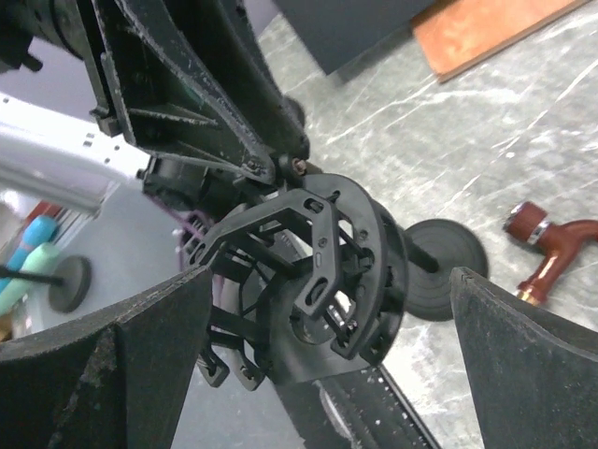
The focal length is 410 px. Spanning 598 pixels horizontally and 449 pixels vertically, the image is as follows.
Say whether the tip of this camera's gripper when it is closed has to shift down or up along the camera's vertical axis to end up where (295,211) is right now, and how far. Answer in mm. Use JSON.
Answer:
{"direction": "up", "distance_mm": 23}

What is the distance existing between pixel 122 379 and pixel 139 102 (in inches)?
6.13

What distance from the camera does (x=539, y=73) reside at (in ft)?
1.395

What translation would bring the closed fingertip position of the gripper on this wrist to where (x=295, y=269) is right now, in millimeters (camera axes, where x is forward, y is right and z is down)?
(56, -12, 5)

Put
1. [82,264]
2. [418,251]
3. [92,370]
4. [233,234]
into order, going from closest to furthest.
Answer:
[92,370] < [233,234] < [418,251] < [82,264]

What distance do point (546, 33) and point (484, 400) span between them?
0.485 metres

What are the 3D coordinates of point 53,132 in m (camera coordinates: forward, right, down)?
(0.483, -0.272, -0.103)

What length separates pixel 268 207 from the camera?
184 millimetres

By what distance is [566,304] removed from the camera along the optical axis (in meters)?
0.345

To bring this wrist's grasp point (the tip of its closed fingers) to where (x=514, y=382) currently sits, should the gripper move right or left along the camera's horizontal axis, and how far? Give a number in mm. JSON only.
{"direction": "right", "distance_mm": 38}

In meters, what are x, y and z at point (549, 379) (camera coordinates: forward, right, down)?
(0.071, 0.047, 0.029)

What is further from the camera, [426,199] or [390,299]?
[426,199]

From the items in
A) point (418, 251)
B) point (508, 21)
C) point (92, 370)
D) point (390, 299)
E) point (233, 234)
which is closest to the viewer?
point (92, 370)

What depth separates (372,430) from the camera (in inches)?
16.13

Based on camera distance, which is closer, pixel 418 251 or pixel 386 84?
pixel 418 251

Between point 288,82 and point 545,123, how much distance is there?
395 mm

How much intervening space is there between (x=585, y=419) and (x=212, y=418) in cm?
53.8

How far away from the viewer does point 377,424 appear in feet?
1.341

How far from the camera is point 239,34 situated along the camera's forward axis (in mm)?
210

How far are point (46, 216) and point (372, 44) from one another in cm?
77.5

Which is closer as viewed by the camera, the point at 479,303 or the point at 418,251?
the point at 479,303

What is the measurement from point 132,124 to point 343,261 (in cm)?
13.2

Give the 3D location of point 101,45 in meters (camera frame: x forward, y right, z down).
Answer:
(0.206, -0.095, -0.086)

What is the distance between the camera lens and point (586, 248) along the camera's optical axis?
349 millimetres

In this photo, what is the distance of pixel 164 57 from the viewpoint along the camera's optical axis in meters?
0.186

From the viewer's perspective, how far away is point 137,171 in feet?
1.647

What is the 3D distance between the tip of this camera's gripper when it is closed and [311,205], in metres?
0.034
